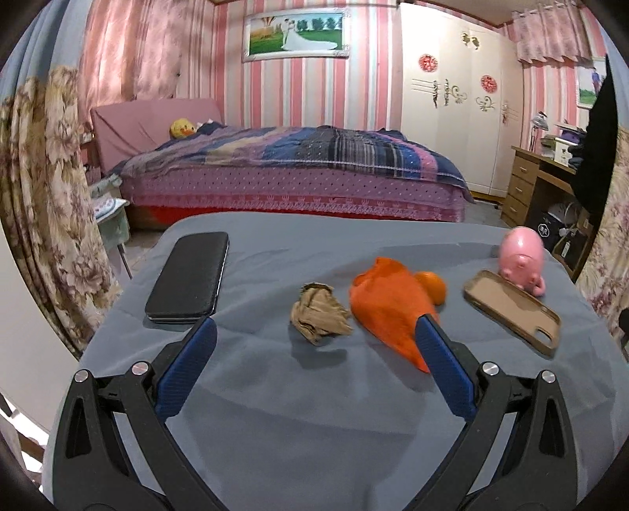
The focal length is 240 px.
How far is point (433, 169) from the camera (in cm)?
100.7
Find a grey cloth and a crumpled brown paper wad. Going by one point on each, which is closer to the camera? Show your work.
Grey cloth: at (315, 432), depth ~ 13.2 cm
Crumpled brown paper wad: at (319, 315), depth ~ 19.0 cm
Comparison: 13.2 < 19.0
Answer: grey cloth
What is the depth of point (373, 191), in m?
1.085
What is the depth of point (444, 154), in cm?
216.1
